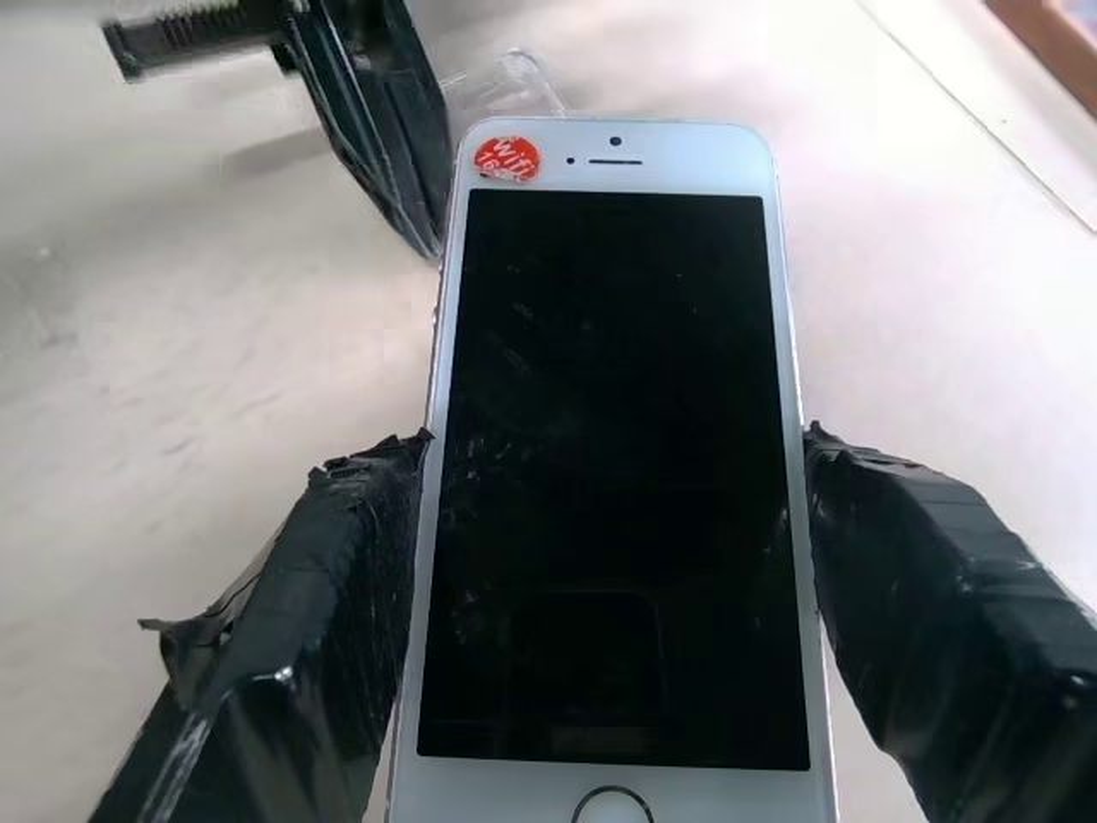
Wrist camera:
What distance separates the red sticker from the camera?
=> 126 millimetres.
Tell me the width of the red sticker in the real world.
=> 12 millimetres.
